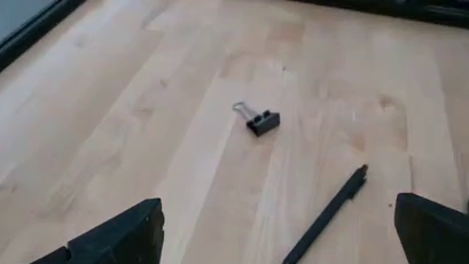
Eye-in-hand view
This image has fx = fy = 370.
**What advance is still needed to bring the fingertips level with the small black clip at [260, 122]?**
28.1 cm

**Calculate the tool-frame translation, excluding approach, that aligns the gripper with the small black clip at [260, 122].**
right: 0.7 cm, down: 5.9 cm

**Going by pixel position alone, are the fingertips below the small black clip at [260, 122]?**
yes

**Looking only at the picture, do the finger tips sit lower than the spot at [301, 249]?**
no

